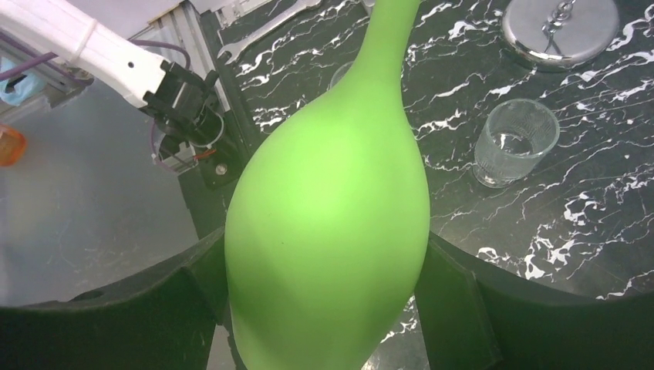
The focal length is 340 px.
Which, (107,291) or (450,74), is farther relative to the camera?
(450,74)

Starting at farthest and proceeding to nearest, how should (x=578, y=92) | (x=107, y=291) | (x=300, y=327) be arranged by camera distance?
1. (x=578, y=92)
2. (x=300, y=327)
3. (x=107, y=291)

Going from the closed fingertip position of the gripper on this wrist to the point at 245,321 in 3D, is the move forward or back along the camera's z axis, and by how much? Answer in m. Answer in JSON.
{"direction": "back", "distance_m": 0.040}

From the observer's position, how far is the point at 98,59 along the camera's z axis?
373 mm

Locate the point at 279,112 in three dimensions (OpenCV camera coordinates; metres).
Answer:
(-0.079, -0.125, 0.547)

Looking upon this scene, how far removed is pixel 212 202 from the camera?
1.714ft

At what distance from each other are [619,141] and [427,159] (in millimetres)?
234

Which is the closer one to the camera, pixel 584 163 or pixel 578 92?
pixel 584 163

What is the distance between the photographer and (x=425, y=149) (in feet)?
1.547

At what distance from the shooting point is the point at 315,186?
0.275ft

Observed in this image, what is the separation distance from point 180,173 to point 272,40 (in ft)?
0.932

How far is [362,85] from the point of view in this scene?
0.080 meters

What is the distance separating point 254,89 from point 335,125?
53.0cm

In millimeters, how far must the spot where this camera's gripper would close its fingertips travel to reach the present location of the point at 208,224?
404

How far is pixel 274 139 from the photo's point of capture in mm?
96

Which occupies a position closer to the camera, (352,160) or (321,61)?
(352,160)

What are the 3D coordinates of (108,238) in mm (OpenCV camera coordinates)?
(-365, 83, 551)

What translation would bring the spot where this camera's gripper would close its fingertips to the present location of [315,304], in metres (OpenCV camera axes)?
(0.004, 0.015, -0.057)

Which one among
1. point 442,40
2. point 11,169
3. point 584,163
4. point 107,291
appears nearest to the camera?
point 107,291

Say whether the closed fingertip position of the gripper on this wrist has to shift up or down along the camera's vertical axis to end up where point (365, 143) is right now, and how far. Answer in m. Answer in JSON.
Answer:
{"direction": "up", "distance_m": 0.029}

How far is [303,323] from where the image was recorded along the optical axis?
9.6 cm

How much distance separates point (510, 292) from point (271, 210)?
59 millimetres

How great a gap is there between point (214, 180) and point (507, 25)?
0.500m

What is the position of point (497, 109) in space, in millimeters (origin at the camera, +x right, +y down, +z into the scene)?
(179, -83, 349)

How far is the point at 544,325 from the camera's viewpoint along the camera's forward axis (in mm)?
55

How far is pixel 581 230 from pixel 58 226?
2.634 ft

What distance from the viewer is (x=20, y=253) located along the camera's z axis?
586mm
